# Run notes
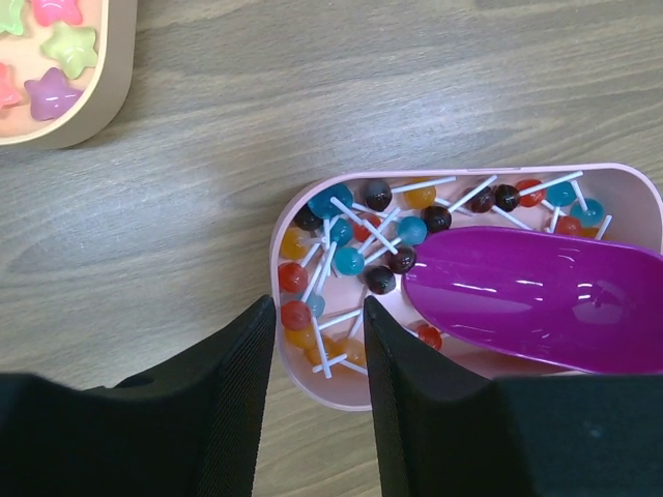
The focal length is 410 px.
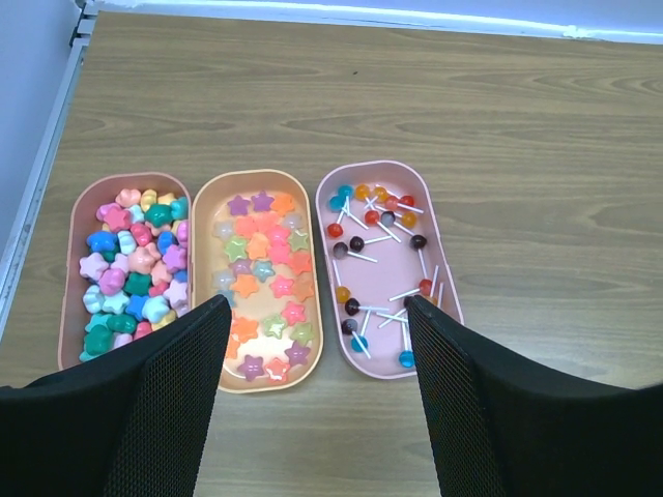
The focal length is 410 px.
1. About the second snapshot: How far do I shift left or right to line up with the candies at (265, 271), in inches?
Just about 2.2 in to the left.
